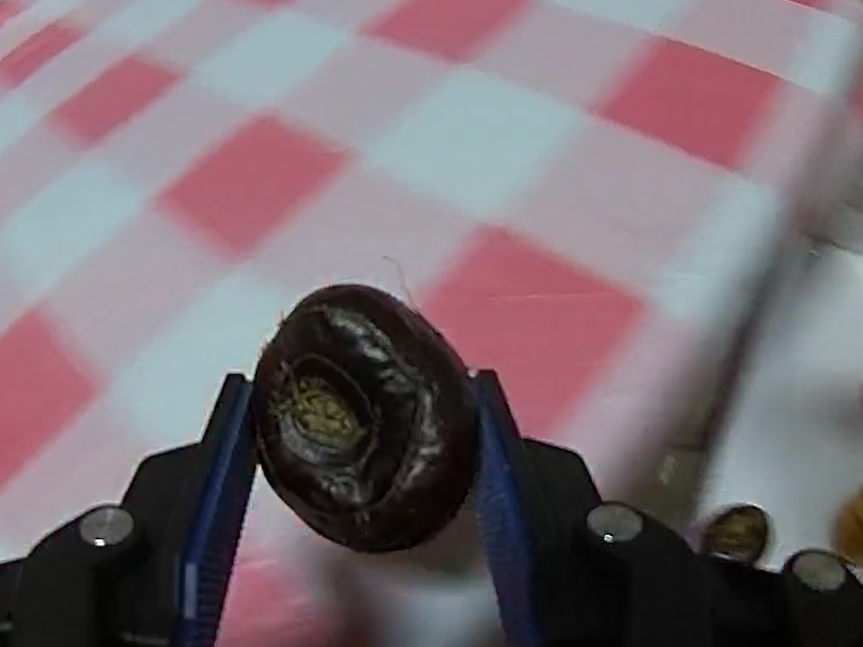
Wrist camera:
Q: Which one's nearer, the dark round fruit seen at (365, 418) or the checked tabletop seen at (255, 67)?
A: dark round fruit
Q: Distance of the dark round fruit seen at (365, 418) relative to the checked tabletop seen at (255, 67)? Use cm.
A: 22.4
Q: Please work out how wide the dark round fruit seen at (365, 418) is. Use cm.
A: 4.1
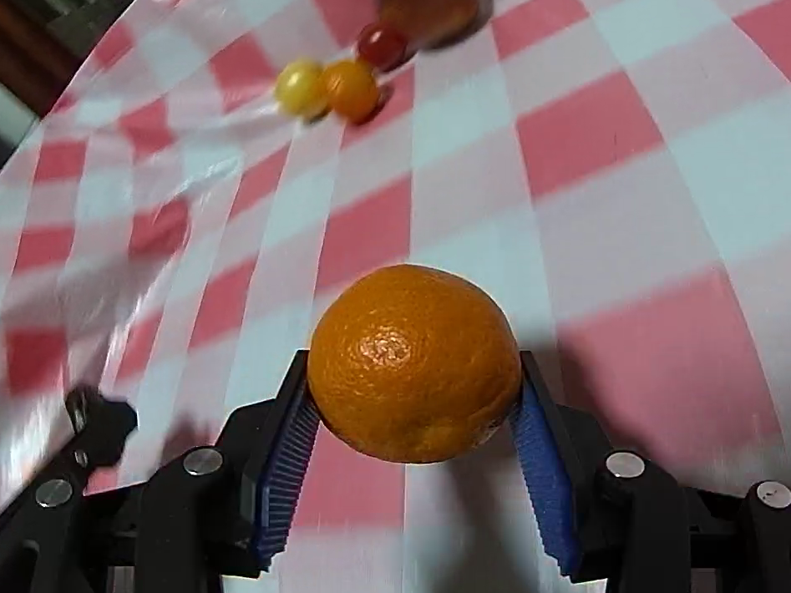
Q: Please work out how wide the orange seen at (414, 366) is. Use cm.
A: 4.5
